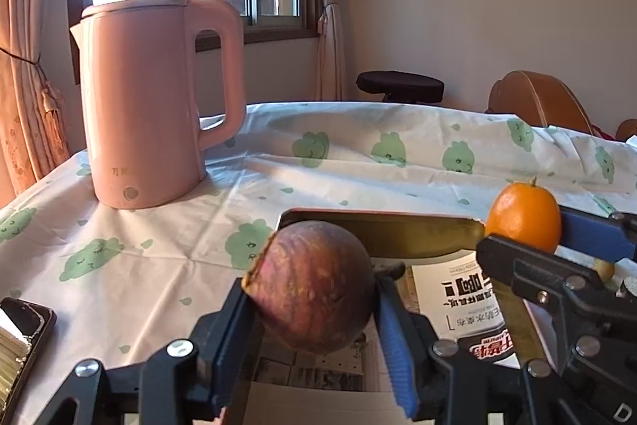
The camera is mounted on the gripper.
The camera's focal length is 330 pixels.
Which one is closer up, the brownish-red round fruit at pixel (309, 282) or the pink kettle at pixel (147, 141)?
the brownish-red round fruit
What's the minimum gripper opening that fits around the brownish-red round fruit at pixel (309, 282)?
0.044 meters
